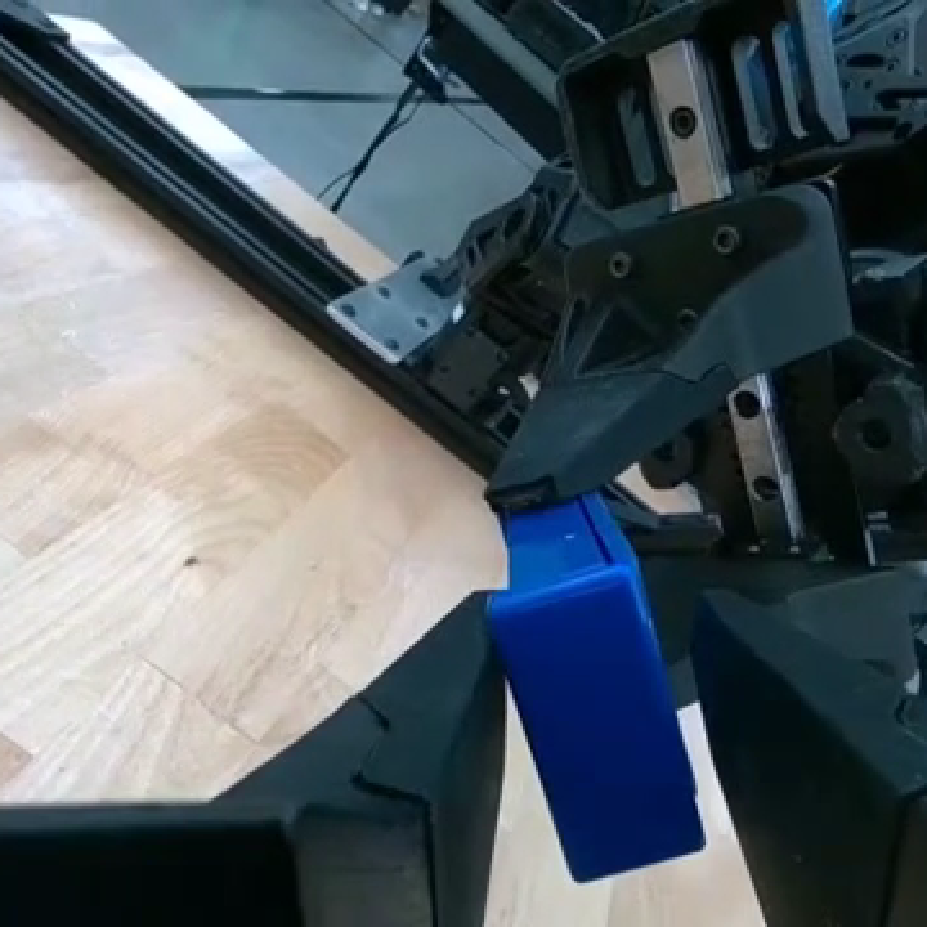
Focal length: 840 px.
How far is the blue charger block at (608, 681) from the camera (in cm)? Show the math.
Real size ≈ 1.6 cm
Edges: (519, 706), (663, 667)
Apparent size = sqrt((663 - 519)^2 + (706 - 667)^2) = 149 px
Distance = focal length * real size / apparent size = 840 * 1.6 / 149 = 9.0 cm
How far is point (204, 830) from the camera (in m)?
0.035
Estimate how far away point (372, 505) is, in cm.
39.0
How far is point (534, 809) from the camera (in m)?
0.317
